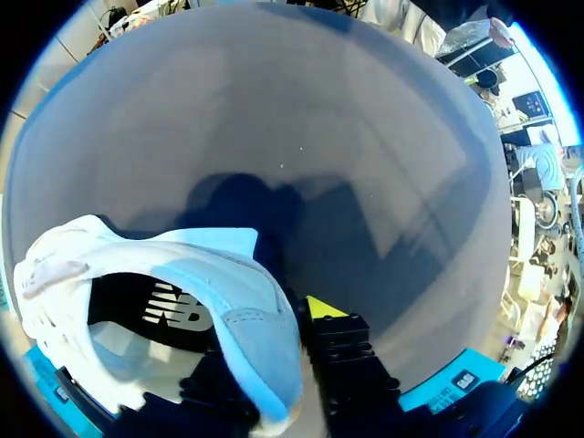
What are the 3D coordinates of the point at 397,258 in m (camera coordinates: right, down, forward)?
(0.107, 0.035, 0.169)

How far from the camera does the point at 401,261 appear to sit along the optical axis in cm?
17.0

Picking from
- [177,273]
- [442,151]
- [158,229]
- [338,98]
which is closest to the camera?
[177,273]

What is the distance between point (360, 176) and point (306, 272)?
0.313 ft

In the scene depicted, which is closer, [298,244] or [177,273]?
[177,273]

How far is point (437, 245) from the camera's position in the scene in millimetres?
182

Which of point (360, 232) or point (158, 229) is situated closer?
point (158, 229)

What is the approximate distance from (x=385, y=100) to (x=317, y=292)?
0.215 metres

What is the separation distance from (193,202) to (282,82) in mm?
134

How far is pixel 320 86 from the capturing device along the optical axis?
0.152m

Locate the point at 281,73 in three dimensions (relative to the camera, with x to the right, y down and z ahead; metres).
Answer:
(-0.009, -0.145, 0.145)

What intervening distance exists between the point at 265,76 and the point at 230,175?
0.106 meters

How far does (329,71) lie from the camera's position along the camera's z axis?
6.07 inches

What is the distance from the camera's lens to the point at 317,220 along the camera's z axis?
153 mm

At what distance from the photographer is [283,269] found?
0.149 metres

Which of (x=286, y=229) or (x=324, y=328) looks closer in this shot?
(x=324, y=328)

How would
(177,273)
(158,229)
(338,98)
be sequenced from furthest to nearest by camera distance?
1. (338,98)
2. (158,229)
3. (177,273)

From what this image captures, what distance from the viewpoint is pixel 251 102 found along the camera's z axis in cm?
14.2

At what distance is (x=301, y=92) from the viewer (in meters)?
0.149

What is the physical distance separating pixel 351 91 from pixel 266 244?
17.3 cm

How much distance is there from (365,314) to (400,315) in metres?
0.052

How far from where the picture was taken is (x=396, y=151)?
16.8 cm

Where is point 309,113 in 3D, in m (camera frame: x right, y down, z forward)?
(0.017, -0.097, 0.151)
